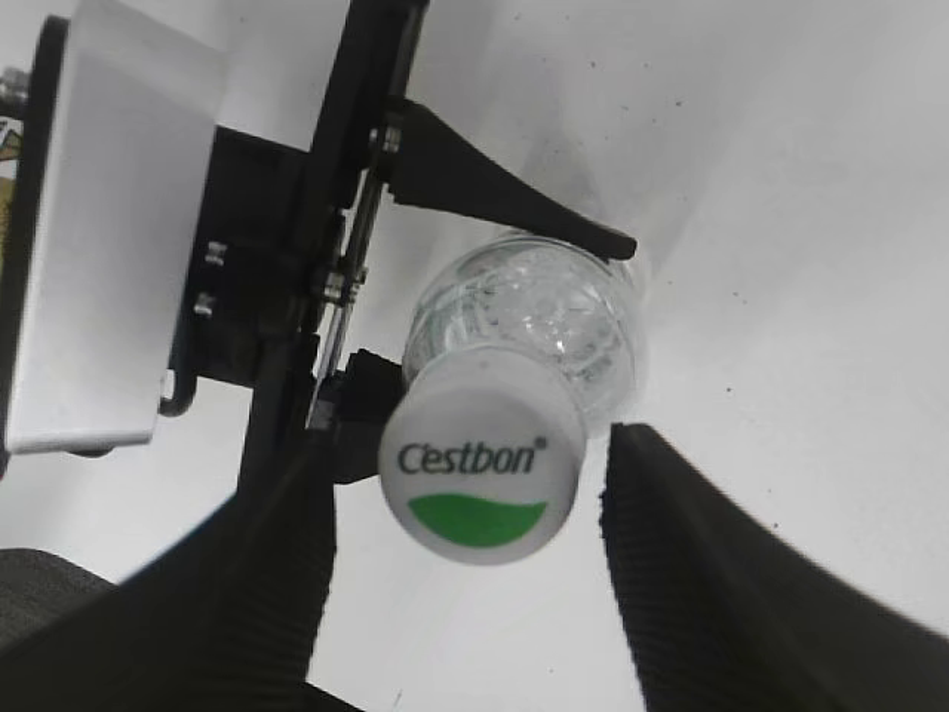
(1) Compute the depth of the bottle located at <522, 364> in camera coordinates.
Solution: 111 mm.
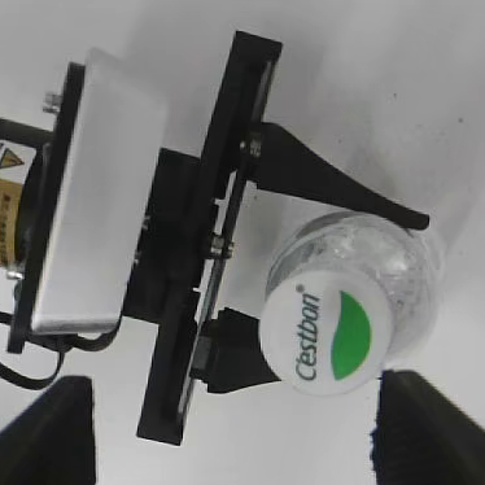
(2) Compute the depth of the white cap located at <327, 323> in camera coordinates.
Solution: 146 mm.
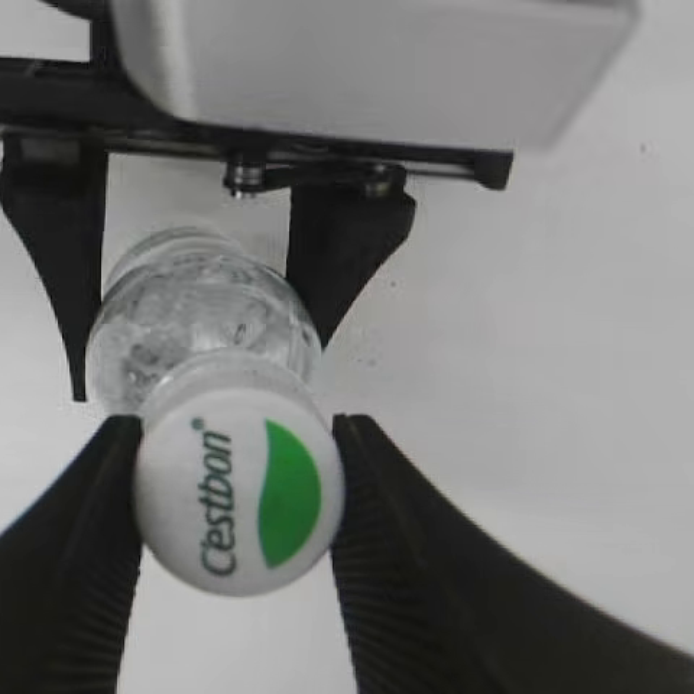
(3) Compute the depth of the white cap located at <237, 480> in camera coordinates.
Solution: 95 mm.
